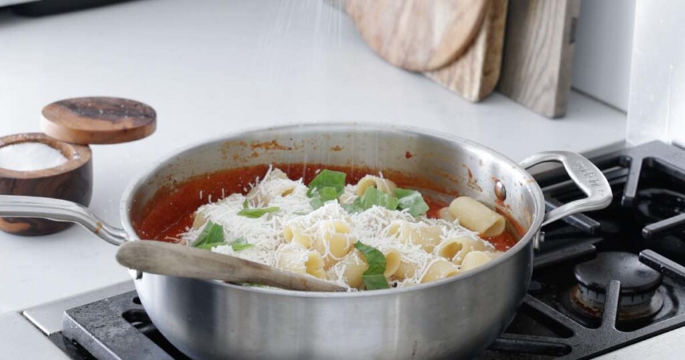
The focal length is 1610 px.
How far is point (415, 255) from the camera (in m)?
1.053
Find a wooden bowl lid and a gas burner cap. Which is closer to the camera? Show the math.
Wooden bowl lid: pixel (98, 120), depth ≈ 129.7 cm
Gas burner cap: pixel (629, 280), depth ≈ 111.2 cm
Depths: 111.2 < 129.7
Answer: gas burner cap
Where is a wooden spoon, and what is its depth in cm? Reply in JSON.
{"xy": [211, 267], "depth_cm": 92.5}
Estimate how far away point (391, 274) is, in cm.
104.3
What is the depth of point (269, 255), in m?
1.044
